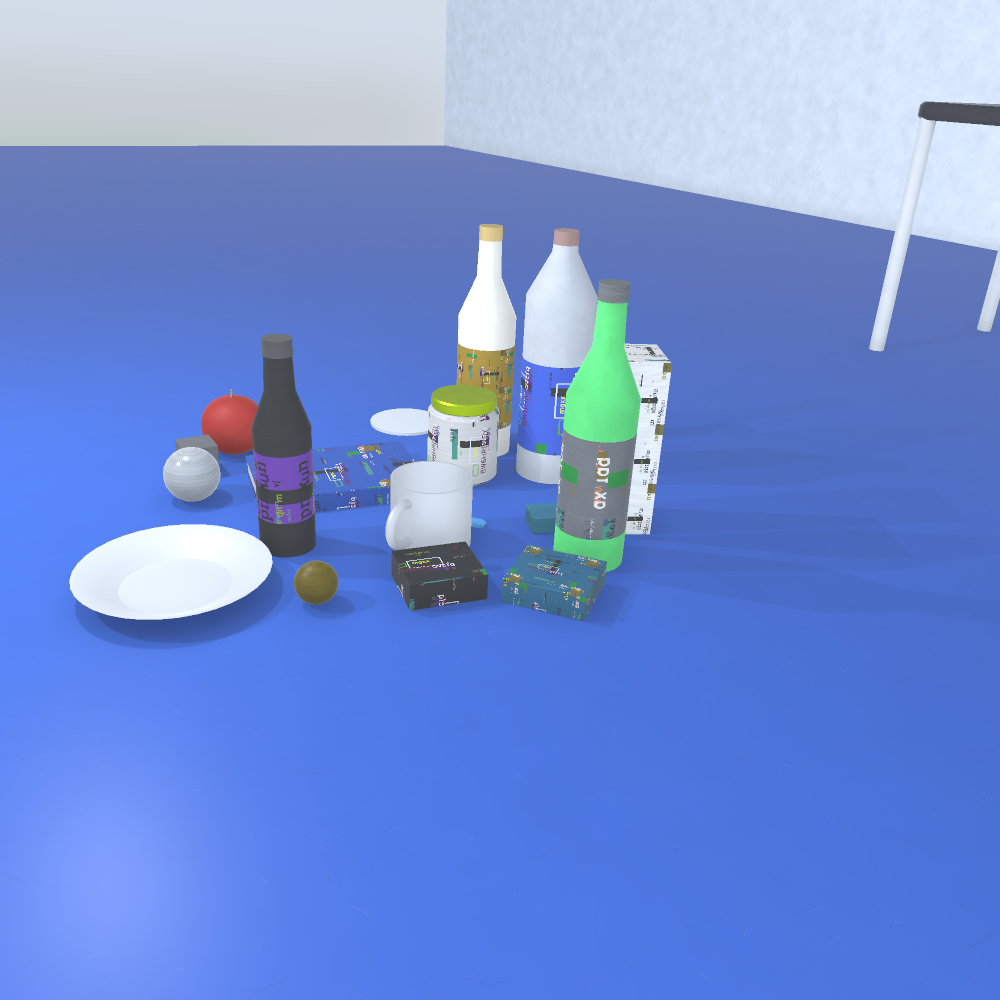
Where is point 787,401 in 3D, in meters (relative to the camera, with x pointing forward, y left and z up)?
(1.544, -0.479, 0.164)

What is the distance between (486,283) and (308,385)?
0.444m

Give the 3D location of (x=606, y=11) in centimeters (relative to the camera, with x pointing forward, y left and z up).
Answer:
(440.0, -50.6, 232.0)

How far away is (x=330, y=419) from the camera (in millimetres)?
1367

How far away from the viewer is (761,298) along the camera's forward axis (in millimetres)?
2250

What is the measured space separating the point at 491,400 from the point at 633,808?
594 millimetres

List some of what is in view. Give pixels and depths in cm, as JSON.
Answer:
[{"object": "box", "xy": [554, 582], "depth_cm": 91.2}, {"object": "mug", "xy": [429, 510], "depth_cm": 97.2}]

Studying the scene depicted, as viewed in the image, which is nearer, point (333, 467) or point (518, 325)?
point (333, 467)

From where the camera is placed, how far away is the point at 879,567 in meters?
1.031

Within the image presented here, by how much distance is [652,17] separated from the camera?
416.3cm

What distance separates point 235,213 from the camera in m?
3.035

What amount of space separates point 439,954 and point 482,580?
0.409 meters

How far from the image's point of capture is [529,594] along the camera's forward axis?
0.911 metres

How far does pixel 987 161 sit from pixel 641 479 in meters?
2.708

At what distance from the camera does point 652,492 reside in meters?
1.053

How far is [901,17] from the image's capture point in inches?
126.09

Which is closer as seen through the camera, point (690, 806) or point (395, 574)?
point (690, 806)

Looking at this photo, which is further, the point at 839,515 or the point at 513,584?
the point at 839,515
